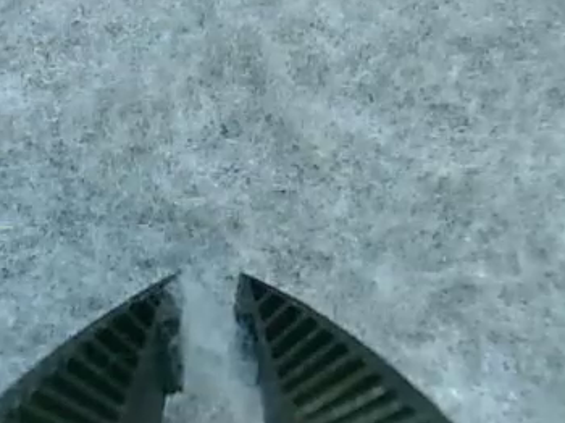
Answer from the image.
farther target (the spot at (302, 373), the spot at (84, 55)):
The spot at (84, 55)
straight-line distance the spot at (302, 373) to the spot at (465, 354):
4.2 centimetres
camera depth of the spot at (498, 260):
13.8 centimetres
